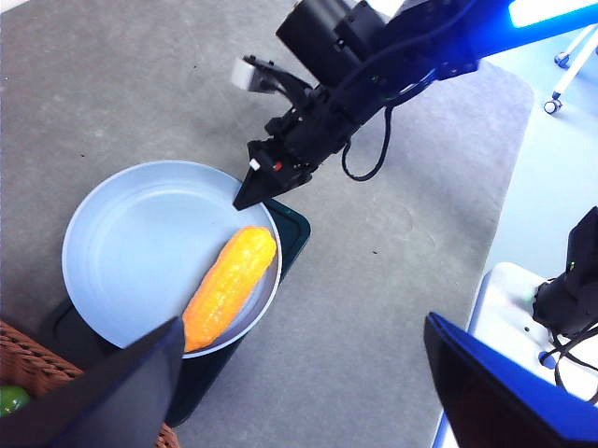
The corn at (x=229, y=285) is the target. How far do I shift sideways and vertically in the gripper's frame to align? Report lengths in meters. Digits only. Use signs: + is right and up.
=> (-0.076, -0.130)
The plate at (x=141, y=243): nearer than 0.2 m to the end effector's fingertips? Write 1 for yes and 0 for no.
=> 0
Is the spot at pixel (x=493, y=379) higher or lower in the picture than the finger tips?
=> lower
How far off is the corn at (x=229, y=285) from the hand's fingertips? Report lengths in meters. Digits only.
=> 0.302
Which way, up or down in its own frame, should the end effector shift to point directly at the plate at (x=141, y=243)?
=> down
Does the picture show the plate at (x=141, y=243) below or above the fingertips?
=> above
